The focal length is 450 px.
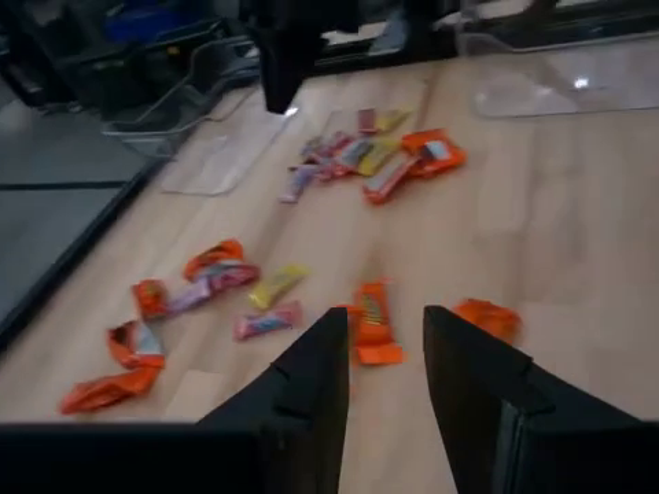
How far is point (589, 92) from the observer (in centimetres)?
49.8

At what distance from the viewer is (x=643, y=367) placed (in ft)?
0.93

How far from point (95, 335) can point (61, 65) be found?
333.2 centimetres

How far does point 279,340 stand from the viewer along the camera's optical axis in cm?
39.0

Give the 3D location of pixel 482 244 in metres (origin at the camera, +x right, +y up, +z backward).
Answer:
(0.137, 0.002, -0.394)

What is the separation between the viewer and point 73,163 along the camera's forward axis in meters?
2.96

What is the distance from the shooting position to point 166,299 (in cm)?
46.9

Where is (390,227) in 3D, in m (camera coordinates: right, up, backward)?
(0.061, 0.020, -0.445)

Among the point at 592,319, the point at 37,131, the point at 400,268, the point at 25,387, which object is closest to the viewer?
the point at 592,319

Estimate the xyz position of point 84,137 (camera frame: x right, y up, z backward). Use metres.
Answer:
(-1.765, 0.786, -3.225)

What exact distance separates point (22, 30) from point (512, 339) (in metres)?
4.07

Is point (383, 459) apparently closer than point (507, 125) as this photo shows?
Yes

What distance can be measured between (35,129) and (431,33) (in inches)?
158.41

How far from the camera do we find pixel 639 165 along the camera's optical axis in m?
0.40

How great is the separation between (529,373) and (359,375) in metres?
0.28

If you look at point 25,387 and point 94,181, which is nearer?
point 25,387

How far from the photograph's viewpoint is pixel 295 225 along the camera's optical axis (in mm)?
493

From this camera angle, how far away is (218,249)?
464 mm

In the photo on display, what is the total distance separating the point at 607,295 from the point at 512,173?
16.6cm

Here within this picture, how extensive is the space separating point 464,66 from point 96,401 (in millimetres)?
605

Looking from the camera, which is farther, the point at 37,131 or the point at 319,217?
the point at 37,131

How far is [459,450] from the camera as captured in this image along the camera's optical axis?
81mm

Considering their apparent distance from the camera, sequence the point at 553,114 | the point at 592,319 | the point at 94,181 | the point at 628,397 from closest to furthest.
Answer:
the point at 628,397, the point at 592,319, the point at 553,114, the point at 94,181
